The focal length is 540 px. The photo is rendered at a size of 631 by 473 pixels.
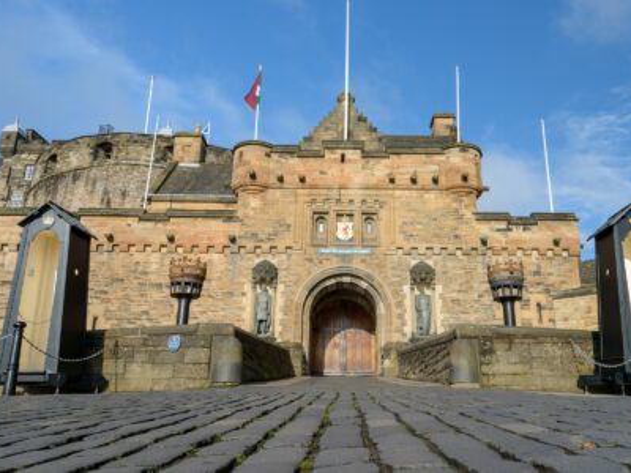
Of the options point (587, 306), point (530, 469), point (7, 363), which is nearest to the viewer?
point (530, 469)

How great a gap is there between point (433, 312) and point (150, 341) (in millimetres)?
11787

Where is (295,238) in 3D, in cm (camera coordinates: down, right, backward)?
(9, -74, -2141)

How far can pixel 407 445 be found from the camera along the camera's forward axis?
2.56 m

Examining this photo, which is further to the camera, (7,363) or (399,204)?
(399,204)

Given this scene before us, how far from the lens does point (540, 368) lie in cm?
1055

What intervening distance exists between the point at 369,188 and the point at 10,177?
43114 millimetres

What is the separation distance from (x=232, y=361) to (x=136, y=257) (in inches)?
463

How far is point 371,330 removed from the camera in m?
22.6

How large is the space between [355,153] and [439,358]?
483 inches

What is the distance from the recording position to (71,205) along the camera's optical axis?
39.8 m

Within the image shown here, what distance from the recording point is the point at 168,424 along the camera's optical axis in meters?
3.68

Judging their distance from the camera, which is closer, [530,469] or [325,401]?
[530,469]

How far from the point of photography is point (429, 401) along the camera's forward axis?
5.99 metres

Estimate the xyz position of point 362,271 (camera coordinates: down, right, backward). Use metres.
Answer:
(1.37, 1.82, -20.86)

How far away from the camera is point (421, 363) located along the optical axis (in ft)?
46.1

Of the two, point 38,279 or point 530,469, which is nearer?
point 530,469

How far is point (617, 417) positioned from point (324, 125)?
23.1 metres

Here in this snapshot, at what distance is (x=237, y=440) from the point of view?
284cm

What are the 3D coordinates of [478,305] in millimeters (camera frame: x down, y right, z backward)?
(2595, 6184, -20045)

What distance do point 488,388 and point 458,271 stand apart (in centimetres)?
1103

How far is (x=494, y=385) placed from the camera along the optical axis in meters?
10.3

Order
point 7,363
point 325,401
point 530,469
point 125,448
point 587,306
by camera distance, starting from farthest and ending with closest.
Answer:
1. point 587,306
2. point 7,363
3. point 325,401
4. point 125,448
5. point 530,469
